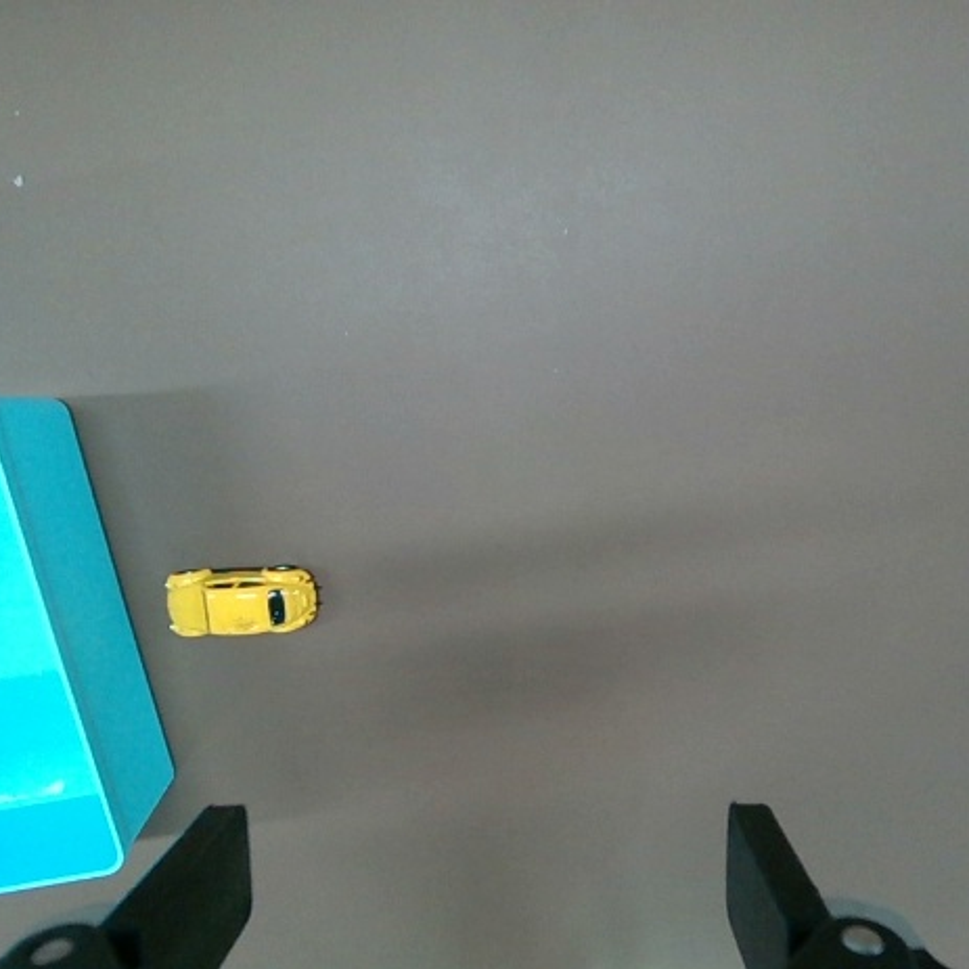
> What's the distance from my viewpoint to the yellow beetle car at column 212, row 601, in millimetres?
Its depth is about 566 mm.
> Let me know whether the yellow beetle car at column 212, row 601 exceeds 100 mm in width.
No
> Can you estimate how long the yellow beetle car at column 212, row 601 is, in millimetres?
Best guess, 104 mm.
